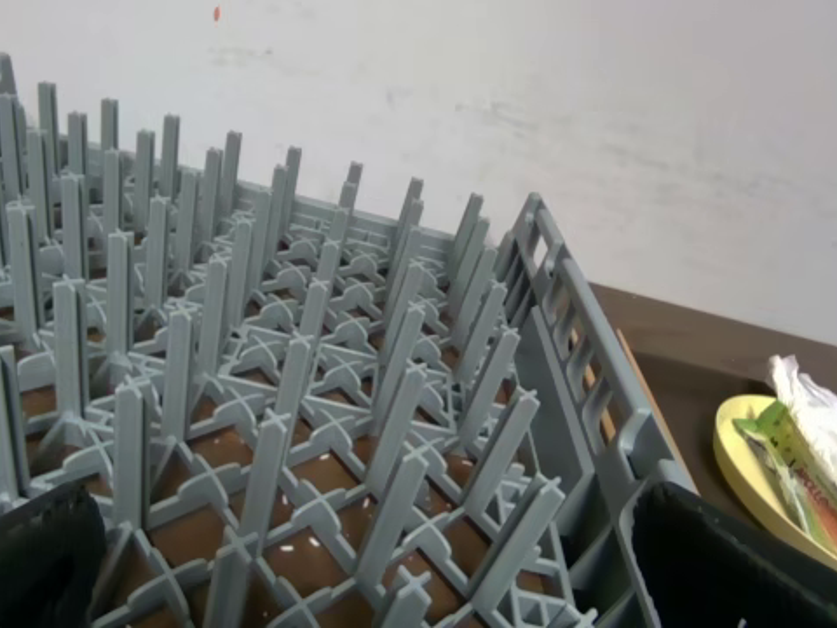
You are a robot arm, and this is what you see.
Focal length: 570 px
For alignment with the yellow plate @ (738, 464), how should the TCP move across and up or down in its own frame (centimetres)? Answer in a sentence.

It's 25.1 centimetres right and 18.2 centimetres down.

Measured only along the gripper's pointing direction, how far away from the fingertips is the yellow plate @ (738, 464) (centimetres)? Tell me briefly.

Approx. 22.1 centimetres.

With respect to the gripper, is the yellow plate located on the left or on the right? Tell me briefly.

Right for the yellow plate.

